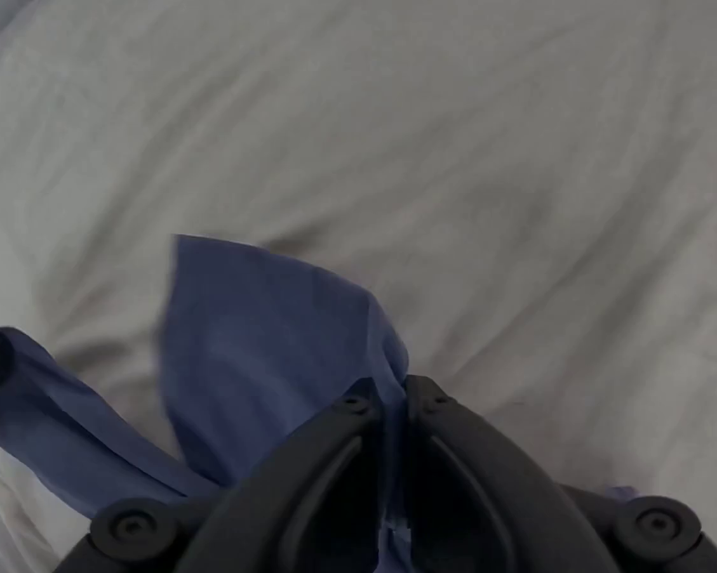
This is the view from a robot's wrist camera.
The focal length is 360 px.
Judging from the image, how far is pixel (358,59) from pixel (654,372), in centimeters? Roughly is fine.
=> I'd say 26 centimeters.
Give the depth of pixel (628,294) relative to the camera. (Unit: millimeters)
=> Approximately 157 millimeters.
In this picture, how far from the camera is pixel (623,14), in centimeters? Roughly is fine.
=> About 20 centimeters from the camera.
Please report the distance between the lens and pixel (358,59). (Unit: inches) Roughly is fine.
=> It's about 8 inches away.
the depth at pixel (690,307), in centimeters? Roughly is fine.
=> I'd say 15 centimeters.
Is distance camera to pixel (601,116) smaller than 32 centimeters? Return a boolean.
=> true
